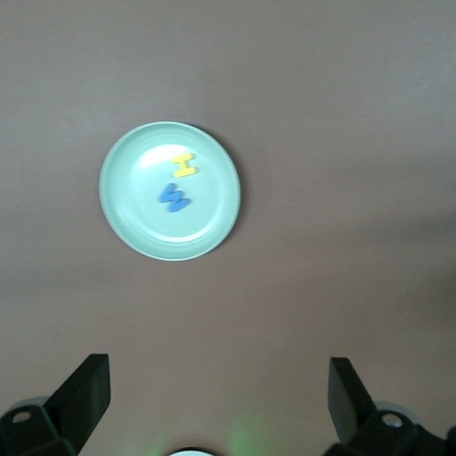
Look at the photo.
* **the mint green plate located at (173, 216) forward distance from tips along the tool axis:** 15.7 in.
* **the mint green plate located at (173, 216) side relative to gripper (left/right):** Left.
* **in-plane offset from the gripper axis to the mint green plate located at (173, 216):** Left 3.7 in, up 2.1 in.
